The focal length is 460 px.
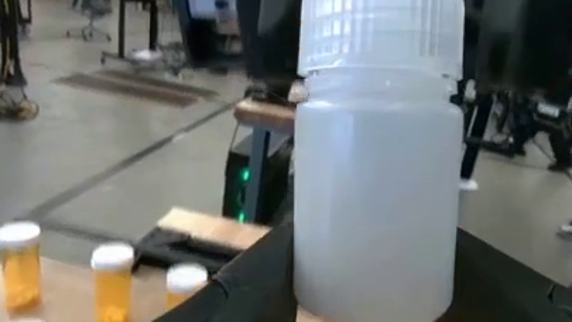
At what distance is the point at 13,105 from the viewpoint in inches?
146.62

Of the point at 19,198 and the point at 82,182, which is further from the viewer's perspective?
the point at 82,182

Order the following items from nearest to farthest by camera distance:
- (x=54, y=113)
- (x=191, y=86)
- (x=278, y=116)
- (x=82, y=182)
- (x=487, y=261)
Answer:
(x=487, y=261)
(x=278, y=116)
(x=82, y=182)
(x=54, y=113)
(x=191, y=86)

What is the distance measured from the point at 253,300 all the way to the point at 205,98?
5.156 metres

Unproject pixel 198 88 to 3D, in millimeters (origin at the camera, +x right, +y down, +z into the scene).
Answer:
(-994, -839, 5428)

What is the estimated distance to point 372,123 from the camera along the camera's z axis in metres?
0.081

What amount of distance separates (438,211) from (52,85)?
5.158m

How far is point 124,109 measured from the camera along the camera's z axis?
4.272 metres

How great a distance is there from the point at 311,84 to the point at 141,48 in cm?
627.9

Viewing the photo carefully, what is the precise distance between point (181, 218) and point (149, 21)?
5806mm

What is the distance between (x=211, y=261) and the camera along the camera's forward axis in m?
0.678

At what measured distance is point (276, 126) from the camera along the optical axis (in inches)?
66.72

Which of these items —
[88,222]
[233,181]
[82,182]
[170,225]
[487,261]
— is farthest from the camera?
[82,182]

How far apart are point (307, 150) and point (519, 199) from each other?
12.235 ft

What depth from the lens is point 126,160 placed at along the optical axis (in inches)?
127.35

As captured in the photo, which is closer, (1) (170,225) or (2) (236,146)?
(1) (170,225)

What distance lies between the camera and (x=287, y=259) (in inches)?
3.40

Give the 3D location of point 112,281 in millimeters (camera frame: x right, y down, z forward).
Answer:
(-119, 84, 329)

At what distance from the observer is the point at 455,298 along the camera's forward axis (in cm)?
8.6

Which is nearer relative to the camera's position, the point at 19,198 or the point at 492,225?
the point at 19,198

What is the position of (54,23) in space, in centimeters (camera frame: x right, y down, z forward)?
(-287.0, -171.8, 602.4)

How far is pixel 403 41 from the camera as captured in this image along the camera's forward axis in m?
0.081

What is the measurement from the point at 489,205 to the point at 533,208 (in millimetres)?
385
